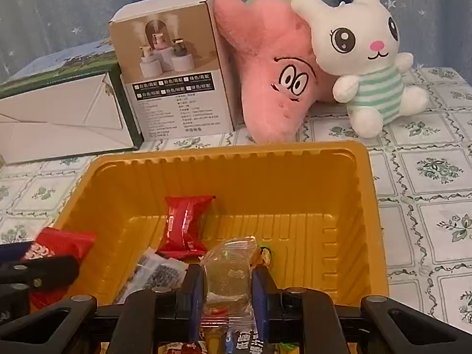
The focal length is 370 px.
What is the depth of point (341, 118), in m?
0.460
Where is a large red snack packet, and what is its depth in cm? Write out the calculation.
Position in the image: (180, 240)
Opposite edges: (181, 258), (189, 197)
Span in the image = √((189 - 181)² + (258 - 197)²) = 62 px
Real span ≈ 5.6 cm
Depth = focal length · real span / span in the image = 370 · 5.6 / 62 = 33.4 cm
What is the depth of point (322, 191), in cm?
32.1
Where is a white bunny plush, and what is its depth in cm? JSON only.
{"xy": [357, 36], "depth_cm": 36.2}
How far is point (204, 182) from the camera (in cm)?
34.4
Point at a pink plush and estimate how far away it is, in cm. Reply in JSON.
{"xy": [281, 76], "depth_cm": 42.9}
